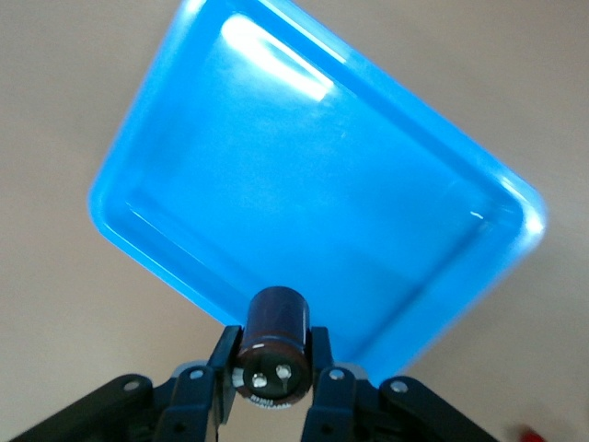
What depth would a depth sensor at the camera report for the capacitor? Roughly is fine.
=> approx. 5in
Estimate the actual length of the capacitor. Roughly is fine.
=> approx. 2in
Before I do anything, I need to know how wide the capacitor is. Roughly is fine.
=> approx. 1in
